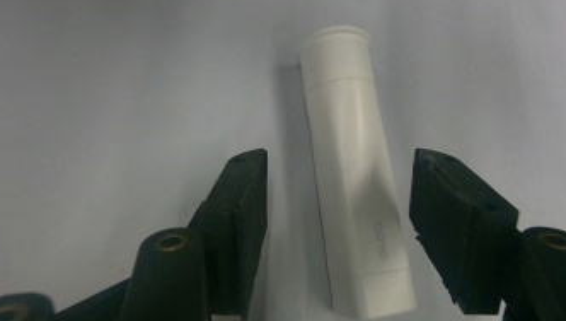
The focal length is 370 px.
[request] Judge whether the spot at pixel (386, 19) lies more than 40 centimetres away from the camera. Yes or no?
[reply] No.
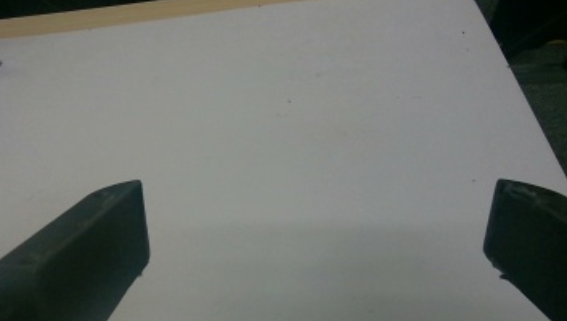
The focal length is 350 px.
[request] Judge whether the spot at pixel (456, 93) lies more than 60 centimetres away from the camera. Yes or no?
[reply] No.
